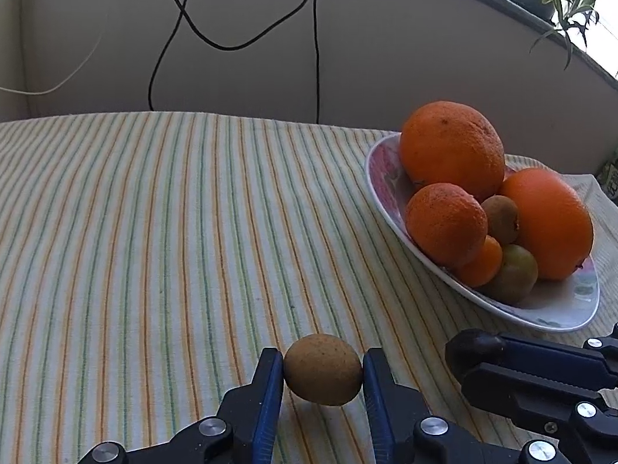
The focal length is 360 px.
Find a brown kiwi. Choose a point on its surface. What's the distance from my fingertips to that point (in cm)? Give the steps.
Where the fingertips would meet: at (322, 359), depth ≈ 13.1 cm
Brown kiwi: at (322, 368), depth ≈ 11.1 cm
Ahead = object depth − fingertip depth = 11.1 − 13.1 = -2.0 cm
Right of the fingertips ≈ 0.0 cm
Down from the fingertips ≈ -0.2 cm
Distance = √(ahead² + right² + down²) = √((-2.0)² + 0.0² + (-0.2)²) = 2.0 cm
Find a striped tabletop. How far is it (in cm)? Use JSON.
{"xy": [67, 257], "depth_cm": 14.3}
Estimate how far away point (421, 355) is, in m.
0.16
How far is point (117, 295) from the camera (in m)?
0.14
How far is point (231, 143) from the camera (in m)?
0.23
